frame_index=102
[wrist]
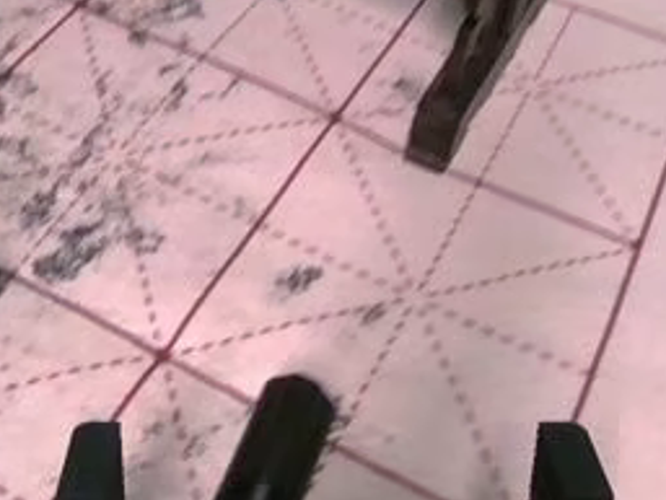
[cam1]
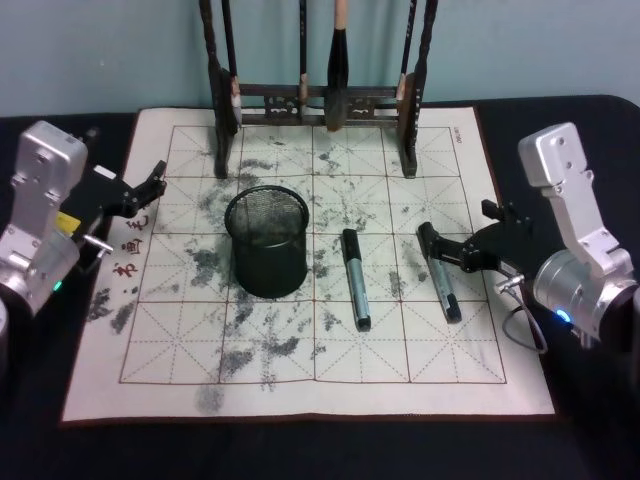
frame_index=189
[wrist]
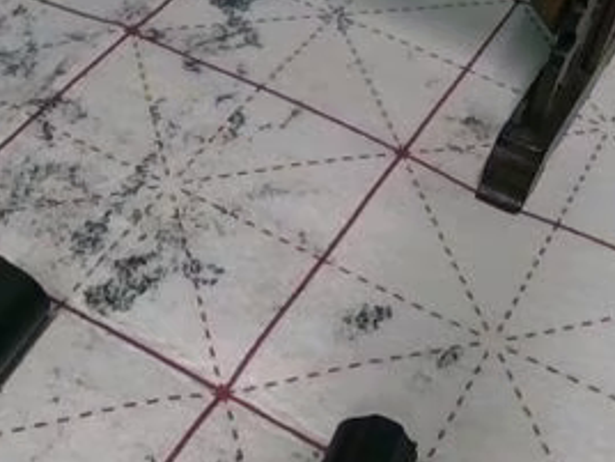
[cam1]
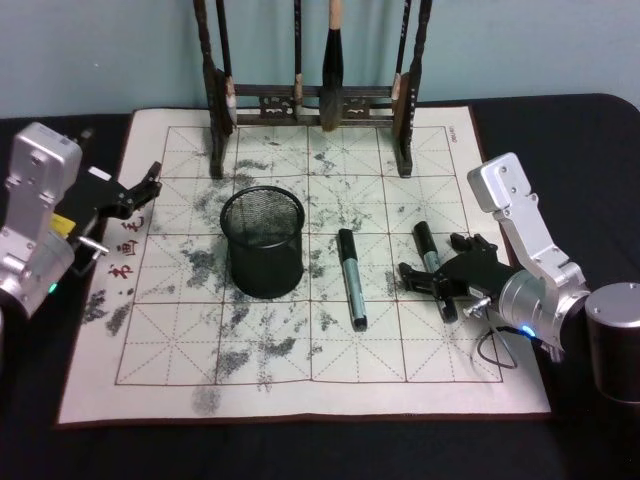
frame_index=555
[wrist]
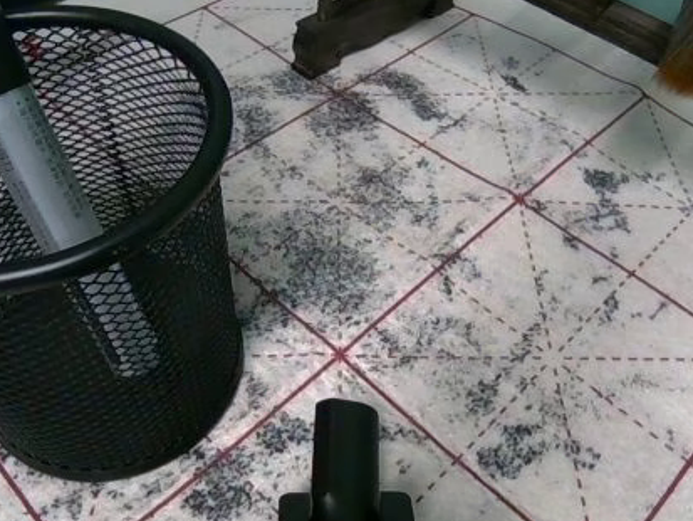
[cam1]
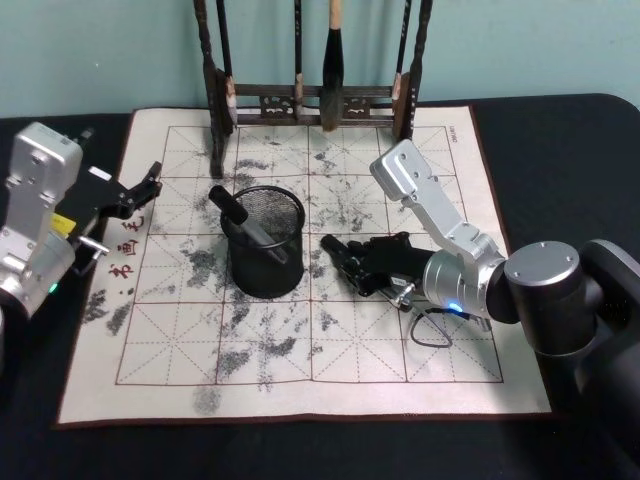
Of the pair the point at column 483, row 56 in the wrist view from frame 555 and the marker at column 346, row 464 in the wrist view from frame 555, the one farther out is the point at column 483, row 56 in the wrist view from frame 555.
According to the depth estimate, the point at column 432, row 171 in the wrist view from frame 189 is 10.8 inches from the camera.
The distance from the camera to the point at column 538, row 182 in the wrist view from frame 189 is 10.7 inches.
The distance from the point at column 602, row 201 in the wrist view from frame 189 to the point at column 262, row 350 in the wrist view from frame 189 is 4.5 inches.
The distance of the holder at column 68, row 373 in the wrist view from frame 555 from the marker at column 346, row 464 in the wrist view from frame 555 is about 2.7 inches.
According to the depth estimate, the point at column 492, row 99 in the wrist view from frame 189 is 11.8 inches from the camera.
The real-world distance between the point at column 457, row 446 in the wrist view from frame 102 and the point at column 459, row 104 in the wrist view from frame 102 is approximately 4.0 inches.
